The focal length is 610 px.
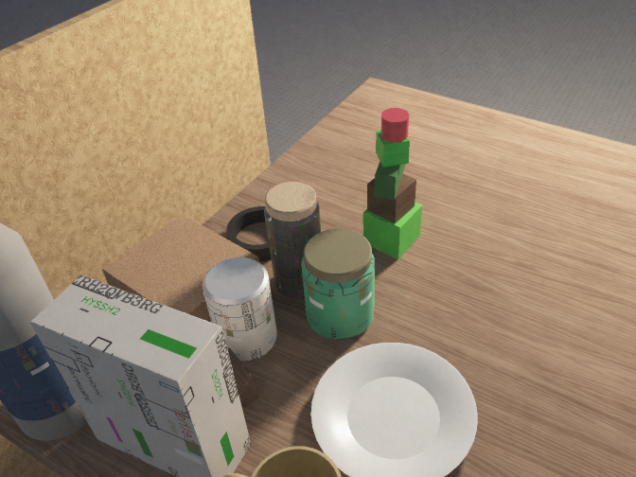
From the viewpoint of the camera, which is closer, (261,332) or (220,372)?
(220,372)

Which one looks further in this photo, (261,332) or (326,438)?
(261,332)

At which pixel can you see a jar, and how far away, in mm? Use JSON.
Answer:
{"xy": [291, 233], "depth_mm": 725}

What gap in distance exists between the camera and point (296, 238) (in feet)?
2.398

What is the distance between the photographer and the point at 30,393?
622 mm

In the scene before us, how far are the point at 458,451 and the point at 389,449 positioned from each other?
7.2cm

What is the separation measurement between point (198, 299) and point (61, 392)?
173 millimetres

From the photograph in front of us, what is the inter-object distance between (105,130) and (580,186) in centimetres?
82.4

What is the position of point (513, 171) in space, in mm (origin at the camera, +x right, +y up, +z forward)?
(325, 111, 993)

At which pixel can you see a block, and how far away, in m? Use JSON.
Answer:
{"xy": [392, 232], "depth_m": 0.829}

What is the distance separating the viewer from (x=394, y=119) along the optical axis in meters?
0.739

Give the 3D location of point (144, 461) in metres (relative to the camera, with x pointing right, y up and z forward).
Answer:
(-0.182, -0.234, 0.652)

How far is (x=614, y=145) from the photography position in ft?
3.398

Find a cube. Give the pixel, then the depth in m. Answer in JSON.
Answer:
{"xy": [392, 150], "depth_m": 0.760}

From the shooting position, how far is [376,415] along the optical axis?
671mm

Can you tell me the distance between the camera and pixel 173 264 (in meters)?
0.779

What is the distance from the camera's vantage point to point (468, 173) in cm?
99.6

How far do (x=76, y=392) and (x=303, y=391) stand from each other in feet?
0.788

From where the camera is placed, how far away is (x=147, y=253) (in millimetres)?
797

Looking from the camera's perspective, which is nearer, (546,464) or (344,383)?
(546,464)
